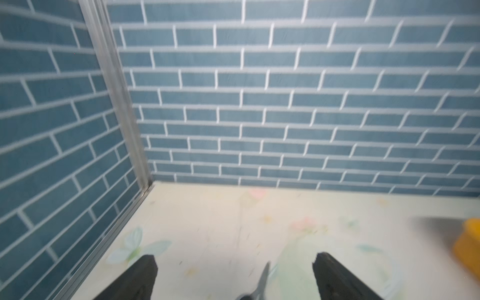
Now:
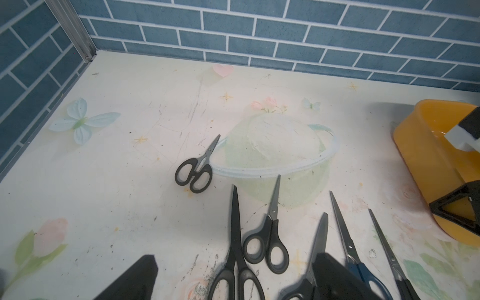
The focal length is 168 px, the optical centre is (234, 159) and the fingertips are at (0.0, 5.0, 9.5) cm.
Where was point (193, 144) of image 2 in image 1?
[244, 274]
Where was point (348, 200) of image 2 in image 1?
out of view
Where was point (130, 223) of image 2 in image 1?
out of view
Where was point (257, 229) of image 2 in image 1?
out of view
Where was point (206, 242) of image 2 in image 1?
out of view
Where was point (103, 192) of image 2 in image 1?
out of view
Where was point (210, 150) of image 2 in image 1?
[263, 282]
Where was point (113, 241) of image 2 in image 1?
out of view
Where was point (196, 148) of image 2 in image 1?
[248, 280]
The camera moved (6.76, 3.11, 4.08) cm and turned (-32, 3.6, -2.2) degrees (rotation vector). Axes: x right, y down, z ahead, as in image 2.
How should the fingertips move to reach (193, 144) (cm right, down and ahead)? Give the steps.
Same point in image 1: (244, 274)
Lens distortion: small
With the camera's turn undone = (244, 274) rotated by (32, -3.6, 2.2) degrees = (230, 166)
Disparity in x = 230 - 193 = 37 px
Pixels from centre = 230 - 234 = -4 px
Depth = (focal length × move right - pixels from centre × move ahead) / disparity = (168 × 6.76 - (-4) × 4.08) / 37 = (1135.68 - (-16.32)) / 37 = 1152 / 37 = 31.1 cm
Right of the camera ≈ -7.6 cm
Down from the camera ≈ -2.6 cm
From the fingertips = (right, down, depth) - fingertips = (-7.6, -2.6, 31.1) - (0.0, 5.0, 9.5) = (-7.6, -7.6, 21.6) cm
If I closed now, would that point be between the fingertips? no
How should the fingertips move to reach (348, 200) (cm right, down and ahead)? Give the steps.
Same point in image 1: out of view, so can't triangulate
Depth ≈ 28.0 cm
Right of the camera ≈ 19.1 cm
Down from the camera ≈ 6.5 cm
From the fingertips = (right, down, depth) - fingertips = (19.1, 6.5, 28.0) - (0.0, 5.0, 9.5) = (19.1, 1.5, 18.5) cm
If I closed now, would that point be between the fingertips? no
